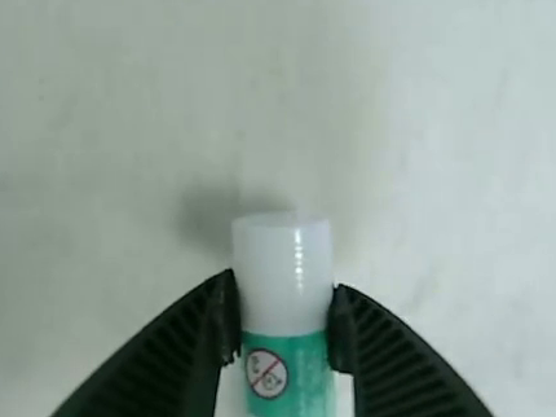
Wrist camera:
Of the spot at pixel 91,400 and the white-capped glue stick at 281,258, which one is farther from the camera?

The farther one is the white-capped glue stick at 281,258.

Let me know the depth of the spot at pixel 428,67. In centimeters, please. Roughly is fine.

Estimated at 13 centimeters.

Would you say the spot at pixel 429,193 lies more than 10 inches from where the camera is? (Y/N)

N

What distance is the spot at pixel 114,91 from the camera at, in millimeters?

It's 131 millimeters away.

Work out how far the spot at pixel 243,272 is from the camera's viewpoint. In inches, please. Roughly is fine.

5 inches or so.

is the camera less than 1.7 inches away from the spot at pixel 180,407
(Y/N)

N

